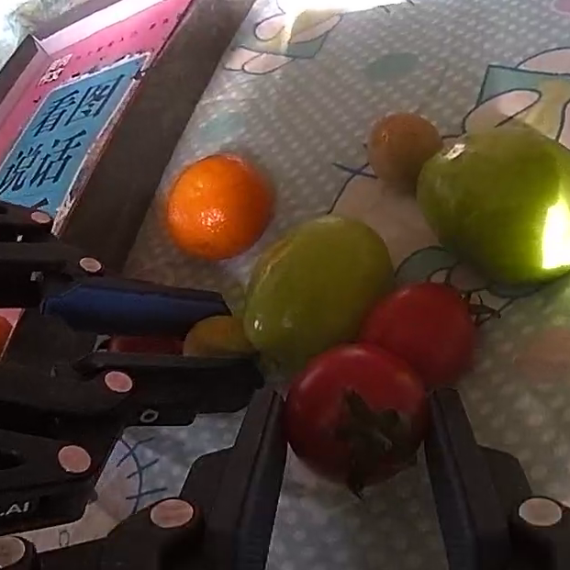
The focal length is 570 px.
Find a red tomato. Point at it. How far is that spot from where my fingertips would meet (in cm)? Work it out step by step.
Where the fingertips would meet: pixel (363, 416), depth: about 12.9 cm
Red tomato: pixel (356, 415), depth: about 10.6 cm
Ahead = object depth - fingertip depth = 10.6 - 12.9 = -2.3 cm
Right of the fingertips: about -0.1 cm
Down from the fingertips: about -0.7 cm
Straight-line distance = sqrt(ahead^2 + right^2 + down^2) = sqrt((-2.3)^2 + (-0.1)^2 + (-0.7)^2) = 2.4 cm
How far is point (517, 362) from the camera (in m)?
0.140
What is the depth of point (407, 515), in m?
0.126
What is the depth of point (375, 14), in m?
0.260
